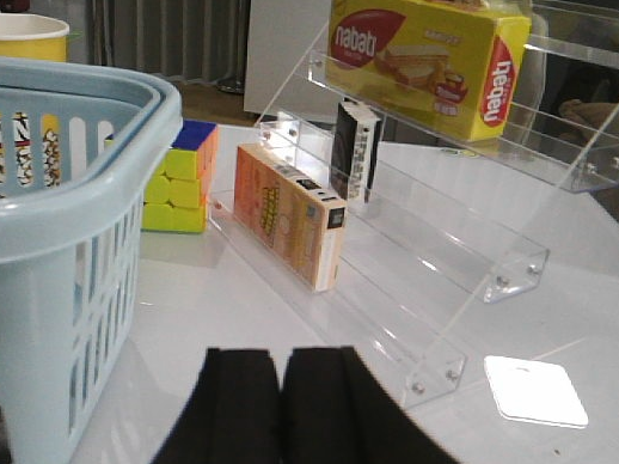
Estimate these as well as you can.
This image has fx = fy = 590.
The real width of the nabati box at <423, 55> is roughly 9.0 cm.
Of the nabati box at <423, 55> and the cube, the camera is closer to the nabati box.
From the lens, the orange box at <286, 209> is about 51.9 cm away.
